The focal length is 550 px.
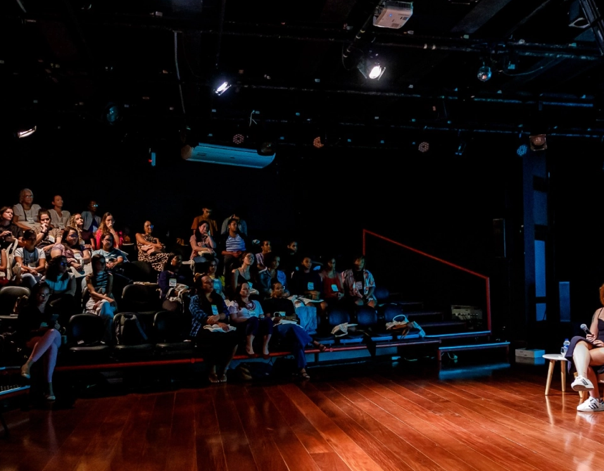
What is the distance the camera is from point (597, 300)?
29.2 feet

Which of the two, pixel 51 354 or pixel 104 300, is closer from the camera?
pixel 51 354

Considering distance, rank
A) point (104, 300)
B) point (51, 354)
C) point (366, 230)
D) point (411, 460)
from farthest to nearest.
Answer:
point (366, 230) > point (104, 300) > point (51, 354) > point (411, 460)

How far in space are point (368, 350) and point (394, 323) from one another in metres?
0.63

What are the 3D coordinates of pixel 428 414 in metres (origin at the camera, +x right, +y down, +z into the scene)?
(1.20, 1.69, 5.02)

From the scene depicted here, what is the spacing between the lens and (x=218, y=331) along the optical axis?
697 cm

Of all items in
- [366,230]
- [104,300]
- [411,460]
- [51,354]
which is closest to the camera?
[411,460]

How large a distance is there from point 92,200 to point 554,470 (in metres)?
8.49

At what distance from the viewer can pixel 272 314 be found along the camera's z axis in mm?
8006

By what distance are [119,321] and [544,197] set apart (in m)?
6.79

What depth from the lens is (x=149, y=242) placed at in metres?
9.34

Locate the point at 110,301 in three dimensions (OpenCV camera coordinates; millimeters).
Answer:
(-2393, 860, 7462)

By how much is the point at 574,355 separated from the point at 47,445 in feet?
15.5

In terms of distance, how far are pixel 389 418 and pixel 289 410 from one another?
1.02 metres

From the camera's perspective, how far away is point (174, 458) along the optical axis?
3960 millimetres

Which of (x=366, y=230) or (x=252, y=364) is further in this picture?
(x=366, y=230)

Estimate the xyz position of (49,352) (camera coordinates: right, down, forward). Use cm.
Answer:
(-260, 125, 618)

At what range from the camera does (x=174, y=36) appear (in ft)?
20.6

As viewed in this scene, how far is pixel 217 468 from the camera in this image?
3.68m

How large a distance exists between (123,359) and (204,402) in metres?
1.36

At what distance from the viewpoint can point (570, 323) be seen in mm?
8018

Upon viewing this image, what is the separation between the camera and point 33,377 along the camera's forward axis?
620 centimetres
